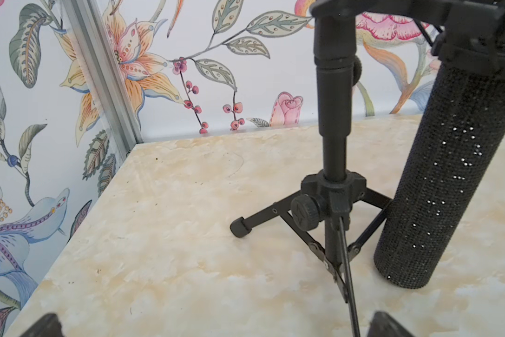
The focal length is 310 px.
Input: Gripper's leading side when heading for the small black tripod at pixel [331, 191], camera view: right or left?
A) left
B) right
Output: B
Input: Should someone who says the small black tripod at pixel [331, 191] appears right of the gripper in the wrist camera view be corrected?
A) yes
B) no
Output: B
